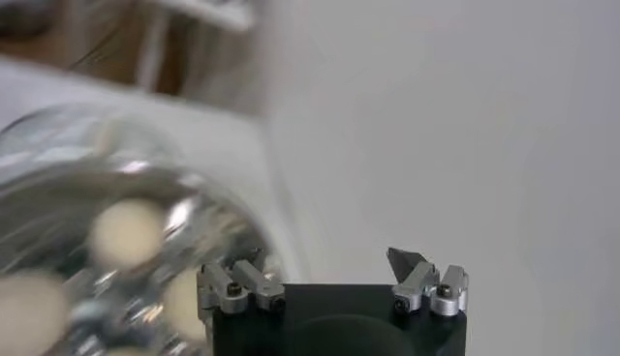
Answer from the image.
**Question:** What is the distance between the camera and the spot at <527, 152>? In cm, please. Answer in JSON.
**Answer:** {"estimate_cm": 33.5}

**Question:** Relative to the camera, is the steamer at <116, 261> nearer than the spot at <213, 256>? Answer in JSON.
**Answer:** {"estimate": true}

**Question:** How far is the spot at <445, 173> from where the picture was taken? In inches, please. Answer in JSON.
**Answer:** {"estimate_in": 16.6}

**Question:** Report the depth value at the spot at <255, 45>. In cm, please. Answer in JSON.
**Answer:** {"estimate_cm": 104.5}

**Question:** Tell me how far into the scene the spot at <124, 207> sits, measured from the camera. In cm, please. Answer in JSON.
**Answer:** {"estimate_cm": 36.1}

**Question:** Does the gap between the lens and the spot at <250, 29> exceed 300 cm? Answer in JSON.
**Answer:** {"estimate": false}

